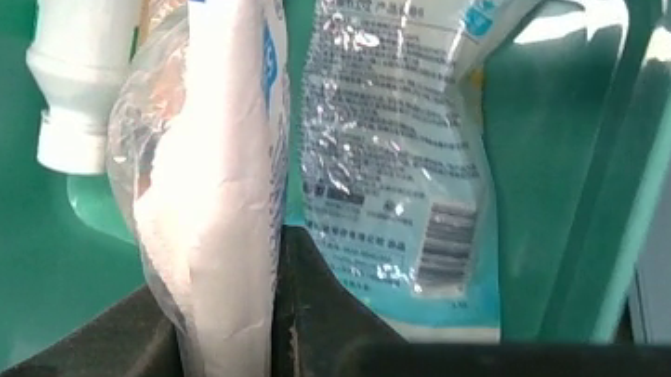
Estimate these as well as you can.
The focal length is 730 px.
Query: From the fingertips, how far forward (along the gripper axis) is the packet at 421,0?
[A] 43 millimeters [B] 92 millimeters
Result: [B] 92 millimeters
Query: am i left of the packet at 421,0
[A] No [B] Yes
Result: [B] Yes
